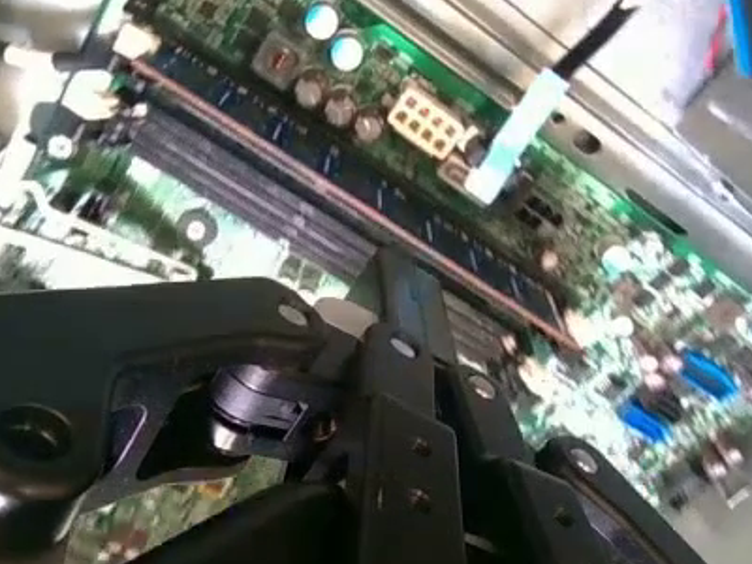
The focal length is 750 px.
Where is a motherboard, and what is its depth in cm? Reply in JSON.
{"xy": [252, 126], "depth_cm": 18.0}
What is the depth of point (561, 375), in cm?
24.6
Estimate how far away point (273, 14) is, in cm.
19.0
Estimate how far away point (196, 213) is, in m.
0.219
